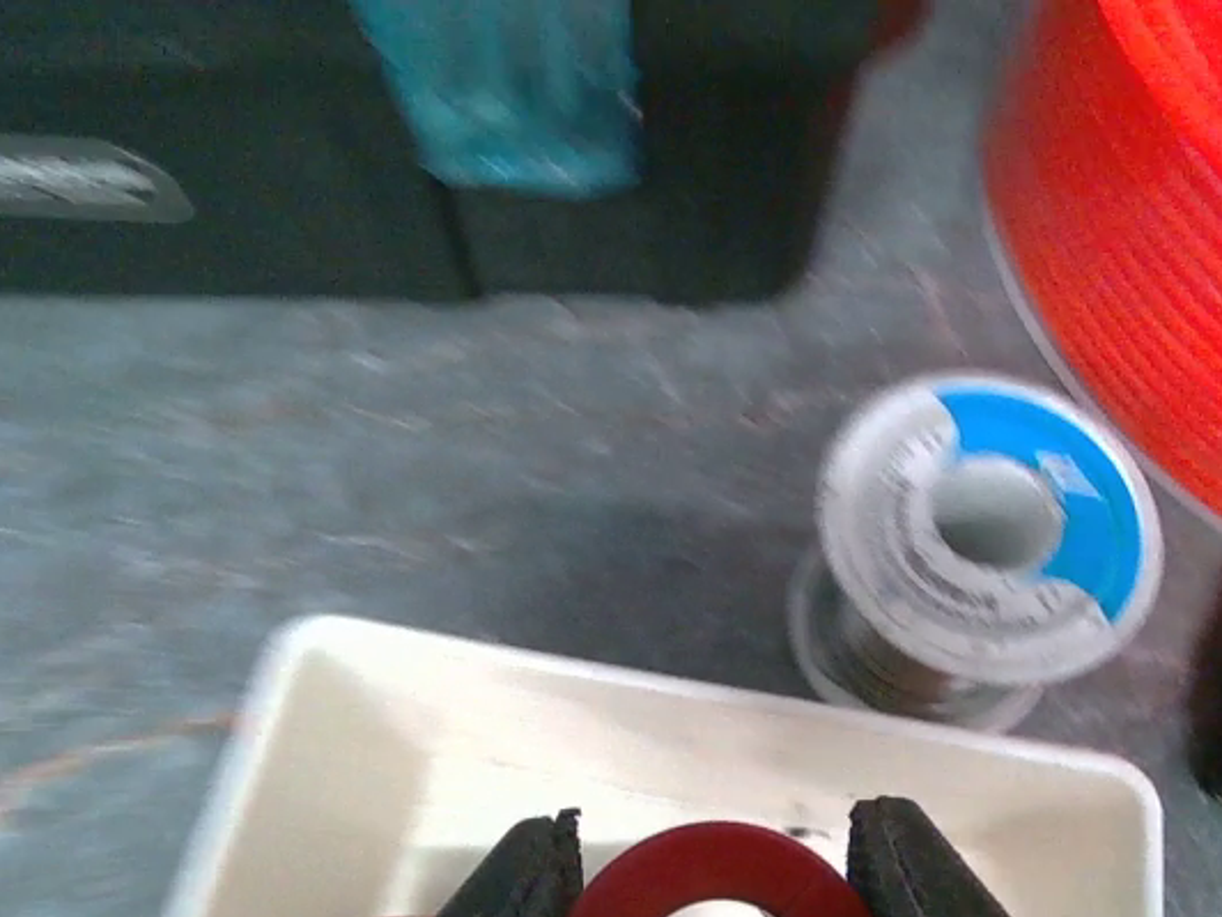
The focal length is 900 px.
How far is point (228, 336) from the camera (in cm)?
25.8
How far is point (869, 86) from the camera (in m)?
0.304
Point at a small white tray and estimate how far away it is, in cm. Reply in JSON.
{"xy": [389, 748], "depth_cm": 18.5}
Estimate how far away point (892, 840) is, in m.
0.083
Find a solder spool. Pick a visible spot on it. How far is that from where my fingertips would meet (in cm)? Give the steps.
Where the fingertips would meet: pixel (695, 855), depth ≈ 9.6 cm
Solder spool: pixel (981, 568), depth ≈ 16.5 cm
Forward = object depth - fingertip depth = 16.5 - 9.6 = 6.9 cm
Right of the fingertips ≈ 5.4 cm
Down from the fingertips ≈ -2.9 cm
Straight-line distance = √(forward² + right² + down²) = √(6.9² + 5.4² + (-2.9)²) = 9.2 cm
